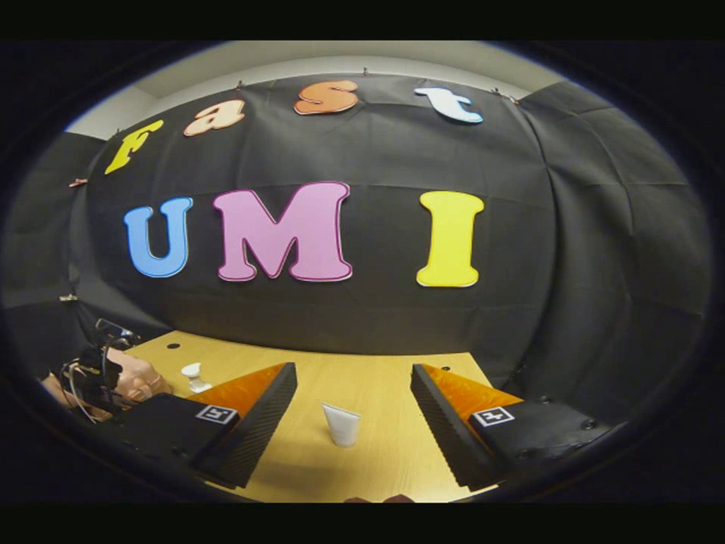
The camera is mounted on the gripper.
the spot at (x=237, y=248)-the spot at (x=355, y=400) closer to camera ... the spot at (x=355, y=400)
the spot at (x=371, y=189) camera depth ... 51.4cm
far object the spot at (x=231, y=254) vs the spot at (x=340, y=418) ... the spot at (x=231, y=254)
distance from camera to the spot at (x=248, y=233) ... 53.6cm
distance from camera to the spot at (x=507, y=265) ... 55.3cm
